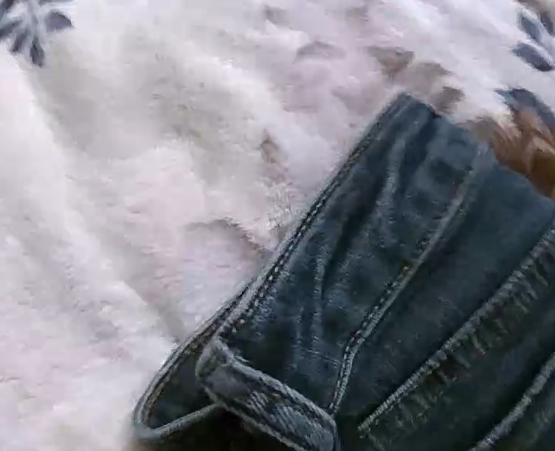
### What distance is the blanket seen at 69,178 from the camera at, in centimetres?
16

### Find the distance between the pants seen at 497,326 and the camera. Use centimetres.
13

### Checking: how far is point 257,188 from my camera right now, in centimetres?
17

